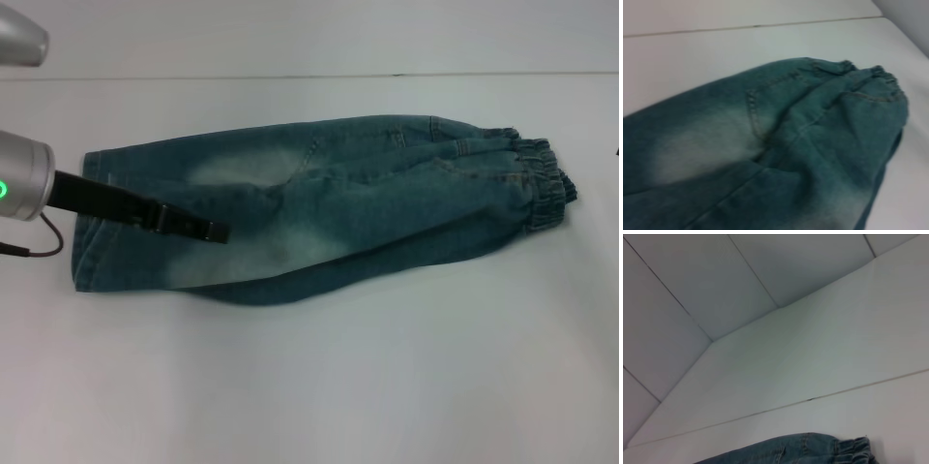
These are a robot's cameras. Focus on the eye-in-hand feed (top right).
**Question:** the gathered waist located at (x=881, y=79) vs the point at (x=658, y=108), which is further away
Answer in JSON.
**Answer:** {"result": "gathered waist located at (x=881, y=79)"}

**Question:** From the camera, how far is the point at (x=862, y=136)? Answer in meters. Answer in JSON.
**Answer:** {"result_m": 0.344}

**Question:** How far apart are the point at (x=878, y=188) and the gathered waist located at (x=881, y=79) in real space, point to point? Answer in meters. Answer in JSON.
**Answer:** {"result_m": 0.160}

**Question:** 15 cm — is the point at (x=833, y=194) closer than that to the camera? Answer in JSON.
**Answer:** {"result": false}

